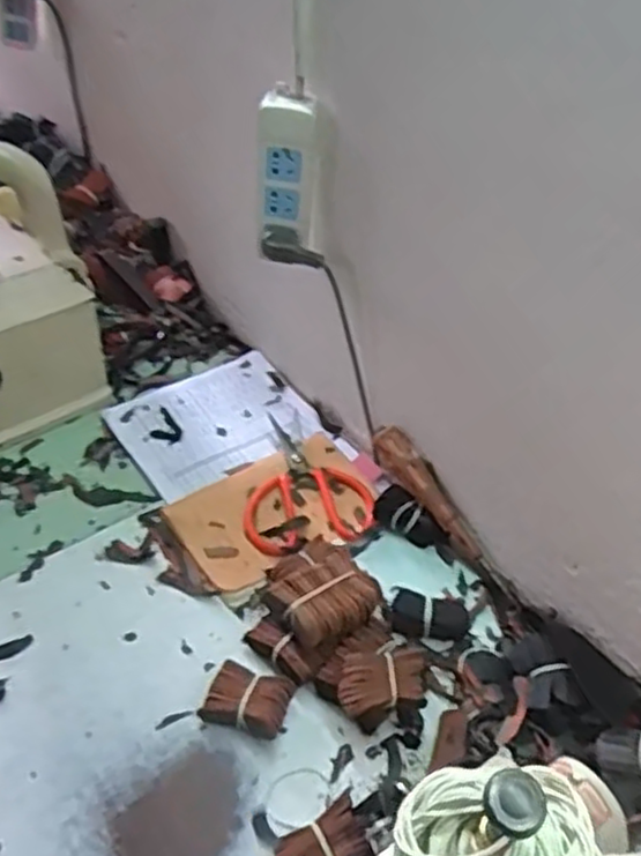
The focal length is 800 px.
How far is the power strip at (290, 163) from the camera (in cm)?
78.1
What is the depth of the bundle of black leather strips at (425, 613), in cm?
74.5
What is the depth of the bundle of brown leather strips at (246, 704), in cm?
67.9
